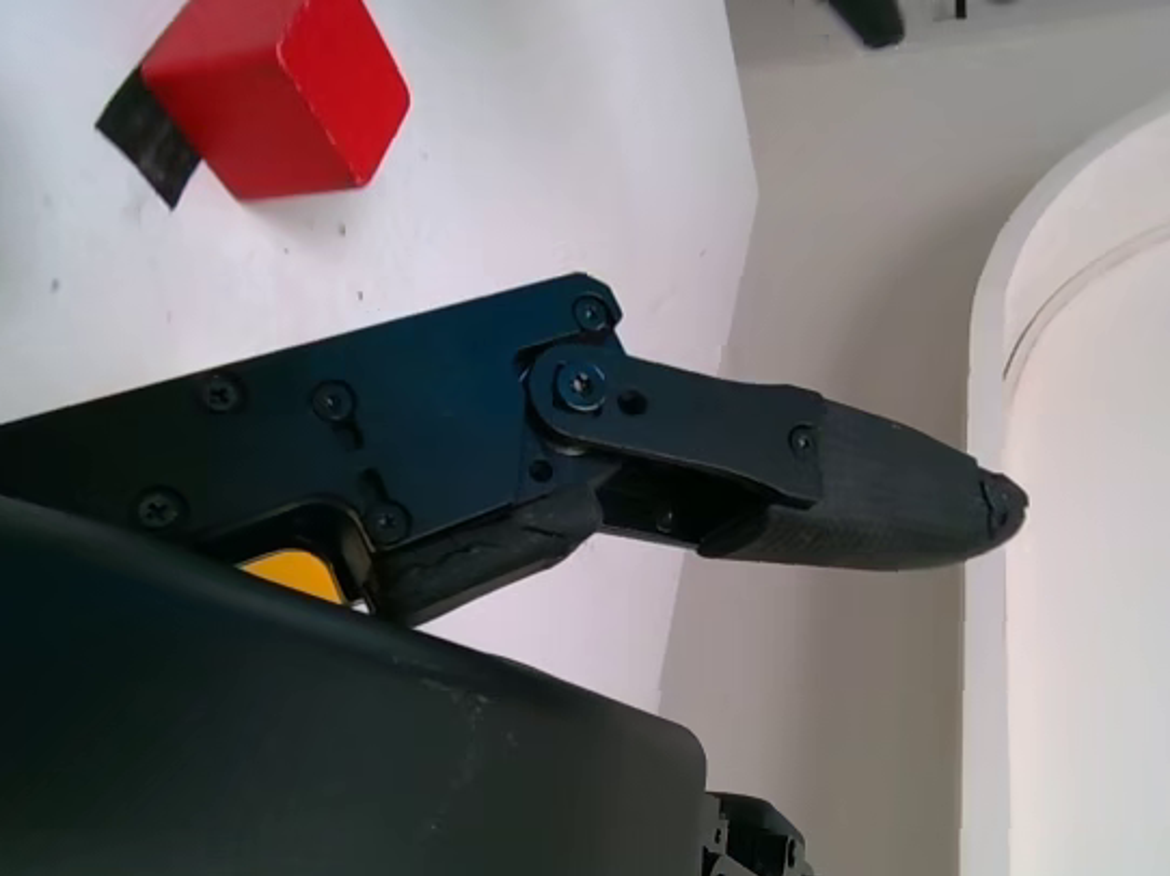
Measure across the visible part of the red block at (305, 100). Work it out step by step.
Actual size ≈ 7.4 cm
Endpoints: (158, 100), (409, 100)
Size in pixels = 409 - 158 = 251 px
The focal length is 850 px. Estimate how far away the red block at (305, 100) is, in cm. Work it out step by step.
Depth = focal length · actual size / size in pixels = 850 · 7.4 / 251 = 25.1 cm
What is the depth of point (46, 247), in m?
0.221
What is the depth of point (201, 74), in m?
0.237
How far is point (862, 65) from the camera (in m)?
1.466
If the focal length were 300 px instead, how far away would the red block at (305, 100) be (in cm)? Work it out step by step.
Depth = focal length · actual size / size in pixels = 300 · 7.4 / 251 = 8.8 cm
